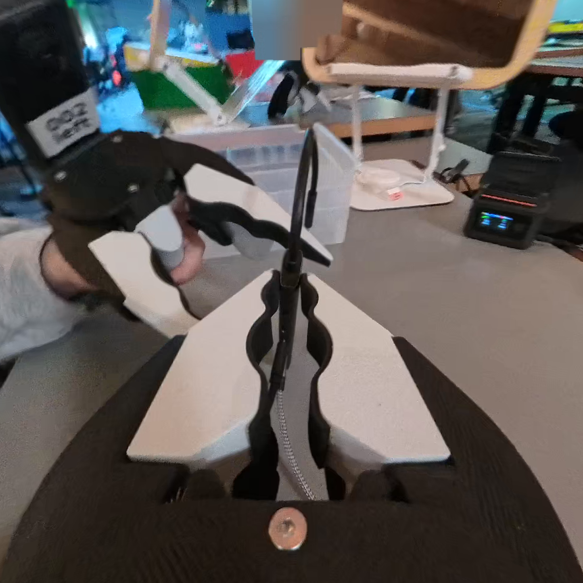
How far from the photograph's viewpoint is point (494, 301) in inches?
12.53

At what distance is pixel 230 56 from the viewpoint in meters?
1.172

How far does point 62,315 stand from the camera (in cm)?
26.9

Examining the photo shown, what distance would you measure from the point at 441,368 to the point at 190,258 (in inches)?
8.24

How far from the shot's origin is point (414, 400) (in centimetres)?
7.5

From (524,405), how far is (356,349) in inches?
8.29

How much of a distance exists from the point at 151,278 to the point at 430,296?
26.6 cm

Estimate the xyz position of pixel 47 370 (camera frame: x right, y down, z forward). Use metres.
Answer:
(-0.205, 0.067, 0.270)

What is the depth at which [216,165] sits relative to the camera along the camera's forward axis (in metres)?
0.202

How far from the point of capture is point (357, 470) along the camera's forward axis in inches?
2.66

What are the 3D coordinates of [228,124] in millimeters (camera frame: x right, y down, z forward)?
(-145, -389, 773)

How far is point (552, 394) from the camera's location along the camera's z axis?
0.764 ft

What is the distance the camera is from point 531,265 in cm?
36.2

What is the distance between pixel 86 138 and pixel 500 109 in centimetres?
245.2

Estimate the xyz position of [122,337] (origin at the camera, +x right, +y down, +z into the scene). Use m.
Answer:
(-0.156, 0.043, 0.299)

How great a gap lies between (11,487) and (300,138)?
51.6cm

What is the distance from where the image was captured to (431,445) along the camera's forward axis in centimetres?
6.5

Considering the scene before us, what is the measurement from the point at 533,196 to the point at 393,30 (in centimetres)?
29.5
